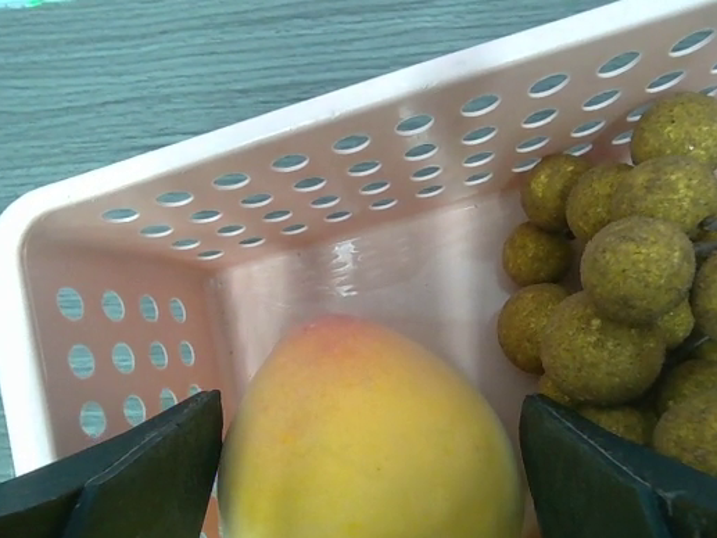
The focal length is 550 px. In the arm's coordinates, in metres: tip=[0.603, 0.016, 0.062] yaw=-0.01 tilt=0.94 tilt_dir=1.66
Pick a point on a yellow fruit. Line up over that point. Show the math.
Yellow fruit: pixel (373, 492)
Spot straight below the gripper: (368, 404)
Error right in the image ≈ 0.007 m
Error up in the image ≈ -0.016 m
Image right, in the arm's axes = (cos(yaw), sin(yaw)) = (cos(-0.01), sin(-0.01)) = (1.000, -0.010)
Image up, in the arm's axes = (-sin(yaw), cos(yaw)) = (0.010, 1.000)
Move = error right × image right + error up × image up = 0.007 × (1.000, -0.010) + (-0.016) × (0.010, 1.000) = (0.007, -0.016) m
Goal = tip + move = (0.603, 0.016) + (0.007, -0.016) = (0.610, 0.000) m
Length of the move = √(0.007² + (-0.016)²) = 0.017 m
Lined up to begin with (within 0.02 m)? 0.017 < 0.02, so yes
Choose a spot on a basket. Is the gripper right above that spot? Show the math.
Basket: pixel (364, 200)
Spot straight below the gripper: (368, 404)
Error right in the image ≈ -0.002 m
Error up in the image ≈ 0.057 m
Image right, in the arm's axes = (cos(yaw), sin(yaw)) = (cos(-0.01), sin(-0.01)) = (1.000, -0.010)
Image up, in the arm's axes = (-sin(yaw), cos(yaw)) = (0.010, 1.000)
Move = error right × image right + error up × image up = -0.002 × (1.000, -0.010) + 0.057 × (0.010, 1.000) = (-0.001, 0.057) m
Goal = tip + move = (0.603, 0.016) + (-0.001, 0.057) = (0.602, 0.073) m
Length of the move = √((-0.001)² + 0.057²) = 0.057 m
Lined up (within 0.02 m)? 0.057 ≥ 0.02, so no
